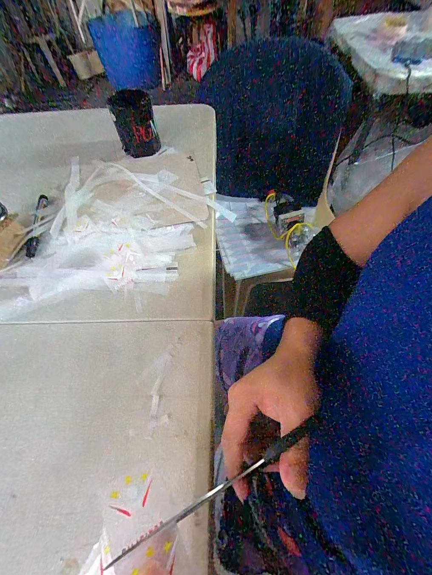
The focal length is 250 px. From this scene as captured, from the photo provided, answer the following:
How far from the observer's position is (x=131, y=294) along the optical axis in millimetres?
360

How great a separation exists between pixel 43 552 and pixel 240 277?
0.607 meters

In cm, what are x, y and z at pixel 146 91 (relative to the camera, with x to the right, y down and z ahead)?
(-12.5, -35.1, 45.5)

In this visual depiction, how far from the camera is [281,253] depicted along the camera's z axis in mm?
798

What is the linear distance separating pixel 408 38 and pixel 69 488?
149.4 centimetres

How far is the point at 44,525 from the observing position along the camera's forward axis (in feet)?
0.757

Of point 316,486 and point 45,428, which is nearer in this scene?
point 316,486

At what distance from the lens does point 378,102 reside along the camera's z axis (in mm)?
728

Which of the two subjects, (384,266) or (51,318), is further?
(51,318)

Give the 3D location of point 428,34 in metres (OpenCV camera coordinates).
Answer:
(0.744, -0.887, 0.889)

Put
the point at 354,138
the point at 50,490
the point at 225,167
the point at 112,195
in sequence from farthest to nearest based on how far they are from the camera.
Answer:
the point at 354,138 → the point at 225,167 → the point at 112,195 → the point at 50,490

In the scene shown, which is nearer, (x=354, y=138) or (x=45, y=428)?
(x=45, y=428)

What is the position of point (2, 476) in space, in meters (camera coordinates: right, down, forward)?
(-0.212, 0.188, 0.252)

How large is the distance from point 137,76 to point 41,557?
1.955 feet

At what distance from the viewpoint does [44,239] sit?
417 millimetres

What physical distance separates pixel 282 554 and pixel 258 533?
2.0cm

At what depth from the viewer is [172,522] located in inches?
6.83

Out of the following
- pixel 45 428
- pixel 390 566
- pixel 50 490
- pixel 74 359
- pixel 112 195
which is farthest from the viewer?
pixel 112 195

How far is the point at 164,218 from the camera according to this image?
1.416 ft

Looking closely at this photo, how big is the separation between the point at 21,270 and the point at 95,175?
0.234 meters

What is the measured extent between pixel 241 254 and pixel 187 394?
568 millimetres

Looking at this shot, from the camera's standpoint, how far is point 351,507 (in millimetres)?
198

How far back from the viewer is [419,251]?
0.760ft
